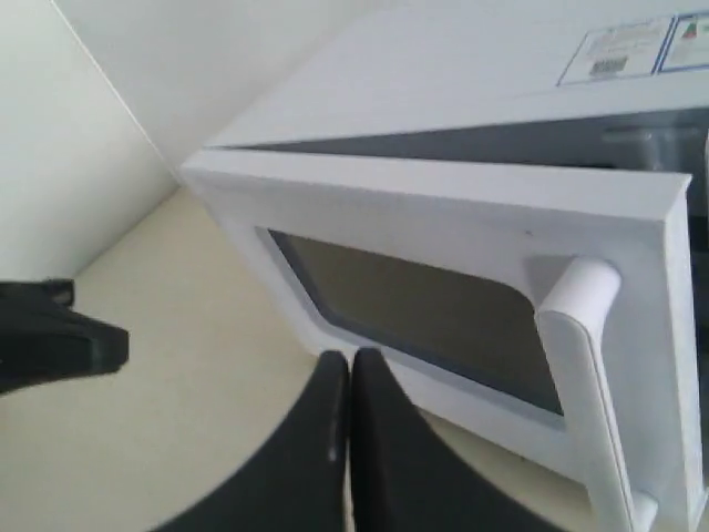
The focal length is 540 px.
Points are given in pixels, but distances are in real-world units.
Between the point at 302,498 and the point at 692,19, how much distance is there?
0.327 m

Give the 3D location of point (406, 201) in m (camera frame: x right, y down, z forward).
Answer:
(0.027, -0.022, 0.276)

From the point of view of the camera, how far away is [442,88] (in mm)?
355

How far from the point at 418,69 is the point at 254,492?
14.97 inches

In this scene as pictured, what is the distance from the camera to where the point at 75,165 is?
101.2cm

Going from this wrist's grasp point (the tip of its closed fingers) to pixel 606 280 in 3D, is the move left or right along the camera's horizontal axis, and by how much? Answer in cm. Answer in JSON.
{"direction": "right", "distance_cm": 9.5}

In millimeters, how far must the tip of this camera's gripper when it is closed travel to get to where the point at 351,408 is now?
23

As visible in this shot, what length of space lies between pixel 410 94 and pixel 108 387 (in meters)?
0.517

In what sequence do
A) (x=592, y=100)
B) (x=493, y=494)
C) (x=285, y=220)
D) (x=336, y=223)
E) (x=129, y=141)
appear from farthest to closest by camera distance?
(x=129, y=141) > (x=285, y=220) > (x=336, y=223) > (x=592, y=100) > (x=493, y=494)

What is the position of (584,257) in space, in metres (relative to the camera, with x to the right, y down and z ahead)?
(0.093, 0.005, 0.219)

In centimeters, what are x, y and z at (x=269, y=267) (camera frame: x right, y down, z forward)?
(-7.0, 2.0, 45.8)

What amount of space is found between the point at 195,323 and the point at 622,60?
0.564 m

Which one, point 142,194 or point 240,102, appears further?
point 142,194

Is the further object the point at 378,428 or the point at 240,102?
the point at 240,102

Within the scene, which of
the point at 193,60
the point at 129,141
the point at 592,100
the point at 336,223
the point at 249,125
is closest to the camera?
the point at 592,100

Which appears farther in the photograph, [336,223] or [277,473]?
[336,223]

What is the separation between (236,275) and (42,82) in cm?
53.1

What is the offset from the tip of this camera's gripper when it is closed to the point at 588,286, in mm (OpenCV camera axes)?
(88, -16, 83)

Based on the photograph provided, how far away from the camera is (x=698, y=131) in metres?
0.221

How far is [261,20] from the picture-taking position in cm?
70.7

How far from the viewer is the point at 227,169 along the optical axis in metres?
0.395

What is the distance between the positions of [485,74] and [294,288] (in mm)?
234

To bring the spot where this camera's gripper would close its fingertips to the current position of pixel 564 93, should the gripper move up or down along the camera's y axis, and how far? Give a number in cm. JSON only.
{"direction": "up", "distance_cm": 10.9}

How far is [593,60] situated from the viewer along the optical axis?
29.8cm

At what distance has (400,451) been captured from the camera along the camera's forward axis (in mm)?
77

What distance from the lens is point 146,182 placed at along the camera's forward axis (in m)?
1.092

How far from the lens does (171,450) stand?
20.83 inches
